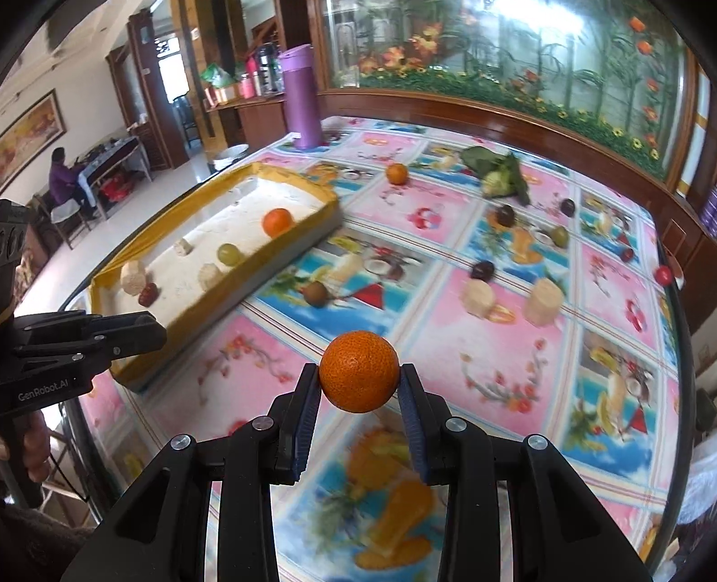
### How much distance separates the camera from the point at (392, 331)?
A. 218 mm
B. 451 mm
A

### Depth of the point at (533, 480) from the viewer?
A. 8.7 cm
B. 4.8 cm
B

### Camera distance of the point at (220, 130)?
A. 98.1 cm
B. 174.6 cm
B

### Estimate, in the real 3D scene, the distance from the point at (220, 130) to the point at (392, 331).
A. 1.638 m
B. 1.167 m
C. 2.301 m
C

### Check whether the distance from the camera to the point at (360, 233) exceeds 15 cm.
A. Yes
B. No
A

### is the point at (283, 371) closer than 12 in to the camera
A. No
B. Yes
B

